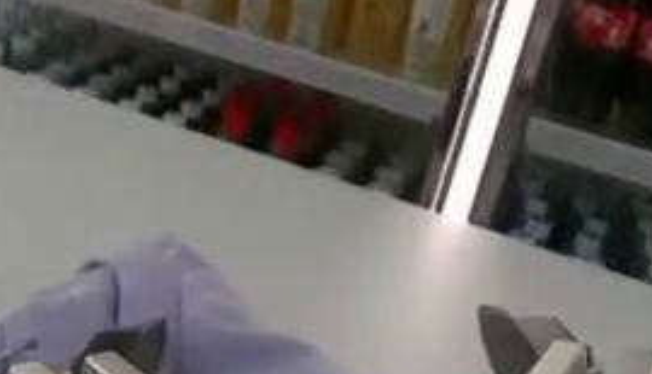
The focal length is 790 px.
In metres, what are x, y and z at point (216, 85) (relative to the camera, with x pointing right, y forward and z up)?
(-0.172, 1.226, 0.159)

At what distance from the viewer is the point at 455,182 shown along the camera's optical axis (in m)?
0.851

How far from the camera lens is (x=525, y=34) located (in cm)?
78.7

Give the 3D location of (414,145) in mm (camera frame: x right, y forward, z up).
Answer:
(131, 1192, 63)

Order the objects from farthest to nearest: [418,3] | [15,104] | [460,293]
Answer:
[418,3]
[15,104]
[460,293]

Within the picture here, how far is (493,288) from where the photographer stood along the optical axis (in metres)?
0.368

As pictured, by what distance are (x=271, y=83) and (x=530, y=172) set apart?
0.399 meters

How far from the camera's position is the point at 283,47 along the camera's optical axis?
0.960 meters

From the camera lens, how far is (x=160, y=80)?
1171 mm

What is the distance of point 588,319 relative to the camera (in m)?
0.363

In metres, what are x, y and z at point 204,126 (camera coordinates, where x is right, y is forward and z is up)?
(-0.170, 1.094, 0.085)

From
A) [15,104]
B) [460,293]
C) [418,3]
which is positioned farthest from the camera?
[418,3]

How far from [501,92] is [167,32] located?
43.7cm

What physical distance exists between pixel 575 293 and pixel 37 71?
95.1 cm

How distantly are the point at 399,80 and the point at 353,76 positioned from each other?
5.6cm

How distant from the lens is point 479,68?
31.84 inches

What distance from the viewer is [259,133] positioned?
42.68 inches

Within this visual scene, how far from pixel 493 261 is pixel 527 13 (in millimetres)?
451

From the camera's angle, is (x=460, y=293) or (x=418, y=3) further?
(x=418, y=3)

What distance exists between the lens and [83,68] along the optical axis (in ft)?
3.887

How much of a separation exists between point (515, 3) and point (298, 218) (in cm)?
48.2

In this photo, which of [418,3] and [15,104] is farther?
[418,3]
